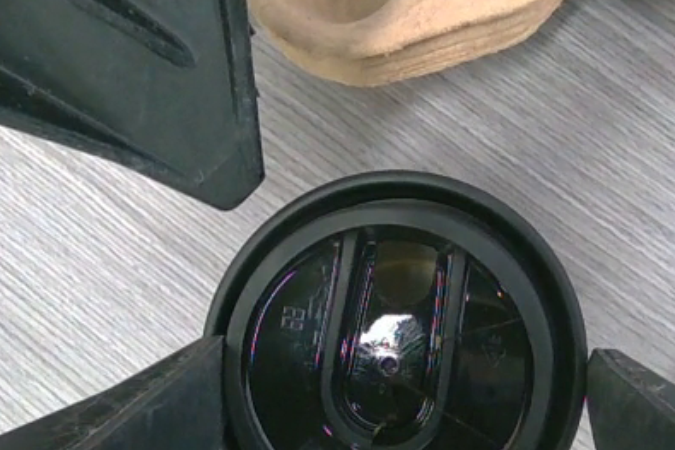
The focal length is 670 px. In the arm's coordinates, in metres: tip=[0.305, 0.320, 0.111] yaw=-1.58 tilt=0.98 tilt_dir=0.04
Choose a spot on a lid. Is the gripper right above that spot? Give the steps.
Lid: pixel (399, 319)
Where the gripper would land: (405, 365)
Offset right in the picture: about -0.001 m
Offset up in the picture: about 0.010 m
Picture right, in the arm's axes = (cos(yaw), sin(yaw)) = (cos(-1.58), sin(-1.58)) = (-0.009, -1.000)
Picture up, in the arm's axes = (-sin(yaw), cos(yaw)) = (1.000, -0.009)
Move = offset right * picture right + offset up * picture up = -0.001 * (-0.009, -1.000) + 0.010 * (1.000, -0.009) = (0.010, 0.001) m
Goal = tip + move = (0.305, 0.320) + (0.010, 0.001) = (0.315, 0.321) m
Distance to move = sqrt(0.010^2 + 0.001^2) = 0.010 m
Lined up (within 0.02 m)? 0.010 < 0.02, so yes
